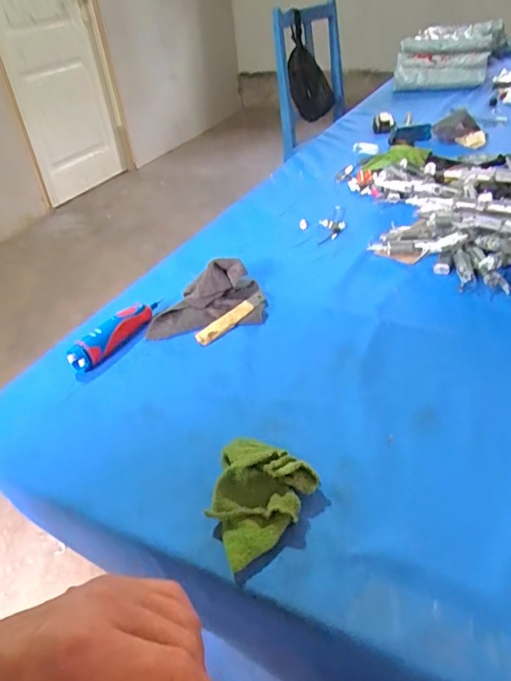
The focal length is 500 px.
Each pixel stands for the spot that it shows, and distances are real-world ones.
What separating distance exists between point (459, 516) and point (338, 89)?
1.88 metres

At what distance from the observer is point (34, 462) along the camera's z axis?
0.51 meters

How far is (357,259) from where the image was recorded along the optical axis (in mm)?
736

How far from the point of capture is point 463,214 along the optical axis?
0.71 m

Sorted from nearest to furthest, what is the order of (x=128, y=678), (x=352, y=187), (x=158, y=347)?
(x=128, y=678)
(x=158, y=347)
(x=352, y=187)

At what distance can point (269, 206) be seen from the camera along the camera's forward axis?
2.972ft

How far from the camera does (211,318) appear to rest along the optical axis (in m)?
0.64

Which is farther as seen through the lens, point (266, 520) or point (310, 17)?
point (310, 17)

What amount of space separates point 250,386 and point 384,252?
33.1 centimetres

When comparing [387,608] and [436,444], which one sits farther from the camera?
[436,444]

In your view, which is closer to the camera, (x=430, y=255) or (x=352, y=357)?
(x=352, y=357)

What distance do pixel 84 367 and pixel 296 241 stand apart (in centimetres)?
39.2

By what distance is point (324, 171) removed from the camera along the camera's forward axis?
1050 mm

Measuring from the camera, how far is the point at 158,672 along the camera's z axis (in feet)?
0.72

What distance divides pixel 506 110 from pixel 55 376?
4.046 ft

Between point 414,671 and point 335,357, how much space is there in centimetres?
31.1

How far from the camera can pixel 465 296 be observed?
63.3cm

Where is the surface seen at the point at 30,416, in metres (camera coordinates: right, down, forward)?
(-0.250, 0.084, 0.559)

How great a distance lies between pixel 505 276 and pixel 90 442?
544mm

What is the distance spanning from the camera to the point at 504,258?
0.64m

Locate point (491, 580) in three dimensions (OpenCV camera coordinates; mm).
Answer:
(167, 169, 355)

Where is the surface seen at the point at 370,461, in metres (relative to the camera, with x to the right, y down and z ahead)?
(0.104, 0.109, 0.454)

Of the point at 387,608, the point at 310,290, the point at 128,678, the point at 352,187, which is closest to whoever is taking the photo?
the point at 128,678
